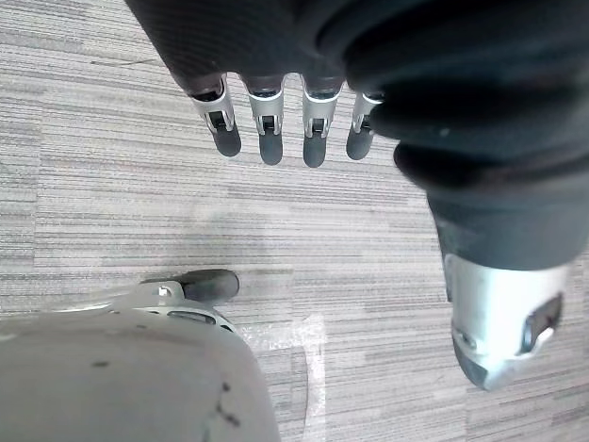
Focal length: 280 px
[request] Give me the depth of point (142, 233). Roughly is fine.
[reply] 21 inches
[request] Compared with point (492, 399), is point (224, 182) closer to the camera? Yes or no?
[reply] yes
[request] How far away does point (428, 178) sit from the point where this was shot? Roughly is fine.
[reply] 3 inches
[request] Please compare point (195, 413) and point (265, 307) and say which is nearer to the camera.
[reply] point (195, 413)
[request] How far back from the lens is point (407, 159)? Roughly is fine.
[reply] 3 inches
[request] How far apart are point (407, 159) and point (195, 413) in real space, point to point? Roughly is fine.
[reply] 6 inches
